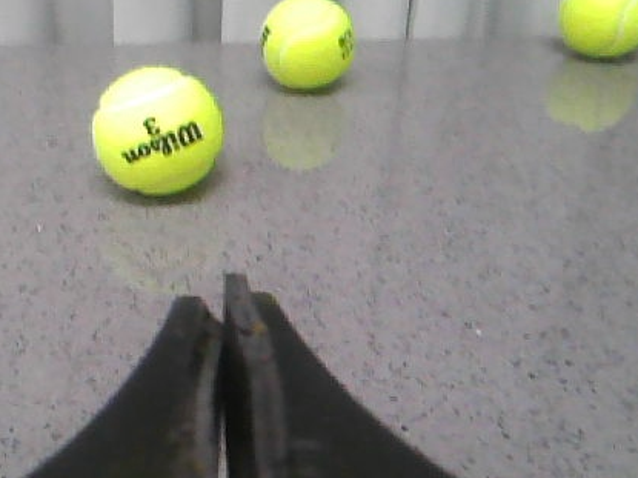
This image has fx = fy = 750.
Input: will need to grip the Wilson ball at column 159, row 132, how wide is it
In mm, please.
Output: ~69 mm
